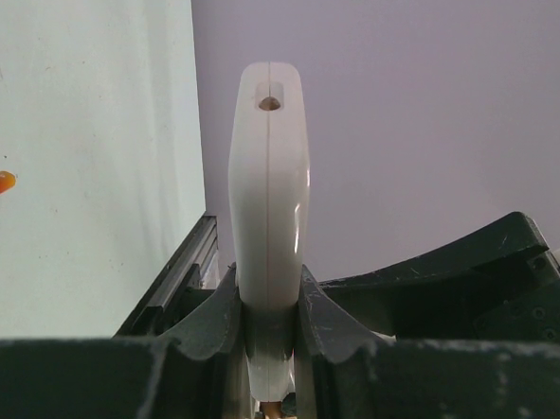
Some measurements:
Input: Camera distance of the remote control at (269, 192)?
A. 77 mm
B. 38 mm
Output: A
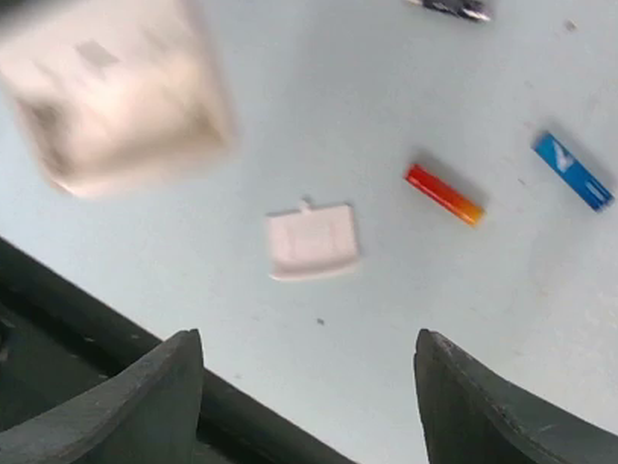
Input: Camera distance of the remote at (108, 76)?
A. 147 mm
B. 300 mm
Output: A
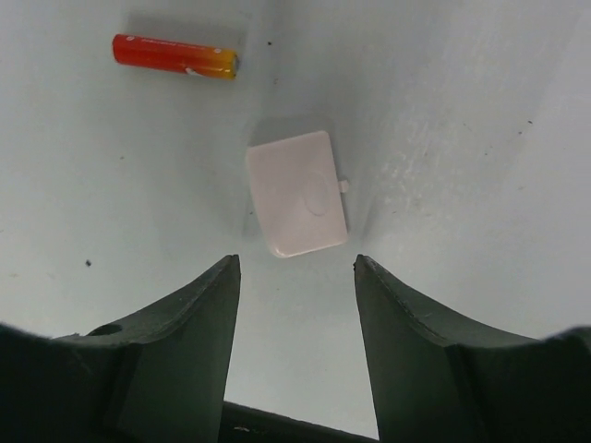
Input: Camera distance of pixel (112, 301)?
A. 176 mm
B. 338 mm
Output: A
